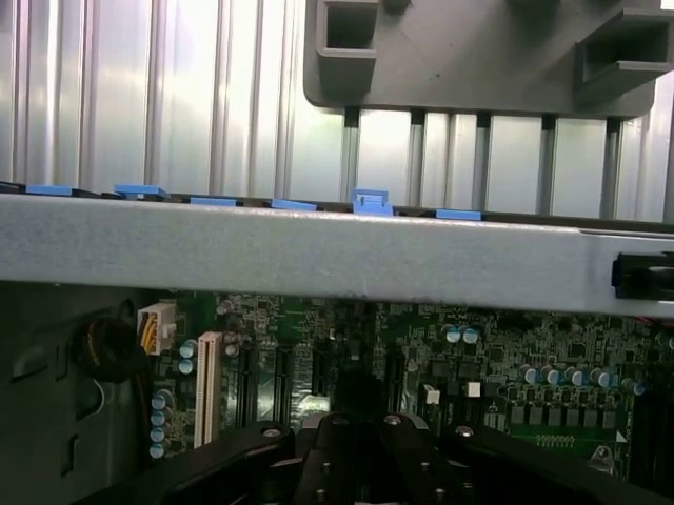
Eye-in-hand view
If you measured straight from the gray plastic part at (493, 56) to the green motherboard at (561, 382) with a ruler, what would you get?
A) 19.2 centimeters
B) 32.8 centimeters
A
